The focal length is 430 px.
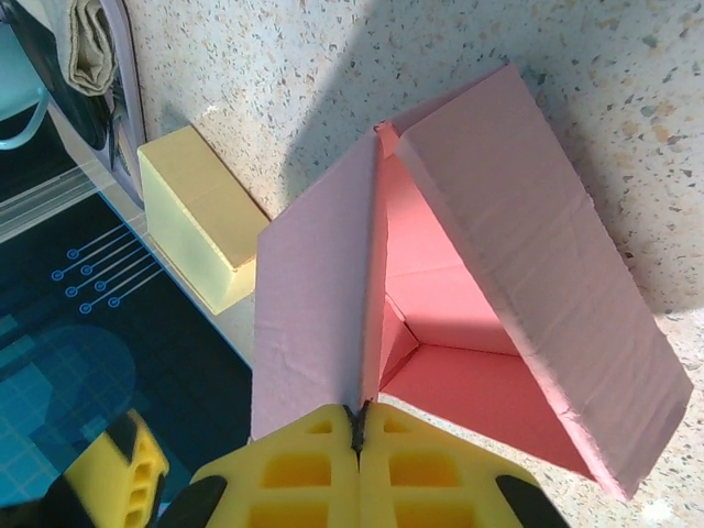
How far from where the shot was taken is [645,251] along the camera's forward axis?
0.13 metres

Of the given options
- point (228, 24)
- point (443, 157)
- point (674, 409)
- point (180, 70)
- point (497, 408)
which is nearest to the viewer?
point (443, 157)

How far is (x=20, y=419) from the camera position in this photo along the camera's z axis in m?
0.64

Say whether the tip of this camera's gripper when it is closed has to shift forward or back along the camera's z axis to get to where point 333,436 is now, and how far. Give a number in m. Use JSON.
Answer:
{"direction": "back", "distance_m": 0.019}

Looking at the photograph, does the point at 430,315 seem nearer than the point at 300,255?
No

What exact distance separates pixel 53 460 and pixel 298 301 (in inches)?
28.23

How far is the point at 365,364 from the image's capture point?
89mm

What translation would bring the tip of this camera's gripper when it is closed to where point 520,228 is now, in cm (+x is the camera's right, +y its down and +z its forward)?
(3.7, -4.4, 0.6)

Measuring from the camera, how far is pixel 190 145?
288 millimetres

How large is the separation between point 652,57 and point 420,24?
0.214ft

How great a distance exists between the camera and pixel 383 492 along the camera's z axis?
0.06m

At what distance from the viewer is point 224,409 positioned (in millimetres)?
729

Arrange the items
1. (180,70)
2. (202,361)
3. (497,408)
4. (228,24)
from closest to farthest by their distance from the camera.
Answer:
(497,408), (228,24), (180,70), (202,361)

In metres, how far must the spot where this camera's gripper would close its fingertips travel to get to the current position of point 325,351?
0.02

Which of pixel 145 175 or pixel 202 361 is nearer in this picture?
pixel 145 175

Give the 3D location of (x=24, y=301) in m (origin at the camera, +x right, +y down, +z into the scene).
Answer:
(-0.532, 0.054, 0.689)

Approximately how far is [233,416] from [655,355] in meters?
0.72

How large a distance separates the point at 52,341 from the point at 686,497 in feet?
2.63

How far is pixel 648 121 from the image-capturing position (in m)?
0.11

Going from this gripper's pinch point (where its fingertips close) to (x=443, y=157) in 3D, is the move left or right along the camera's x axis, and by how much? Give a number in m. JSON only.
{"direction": "right", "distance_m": 0.018}

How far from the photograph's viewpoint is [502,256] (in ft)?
0.31

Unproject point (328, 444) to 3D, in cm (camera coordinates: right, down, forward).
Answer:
(-0.4, 2.9, 7.1)

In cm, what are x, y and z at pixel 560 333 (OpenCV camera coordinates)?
(4.8, 1.5, 9.9)

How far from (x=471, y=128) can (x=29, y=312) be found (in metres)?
0.81

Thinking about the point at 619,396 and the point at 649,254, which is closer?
the point at 619,396

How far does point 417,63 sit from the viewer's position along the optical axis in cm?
14.2

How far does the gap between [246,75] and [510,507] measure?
218mm
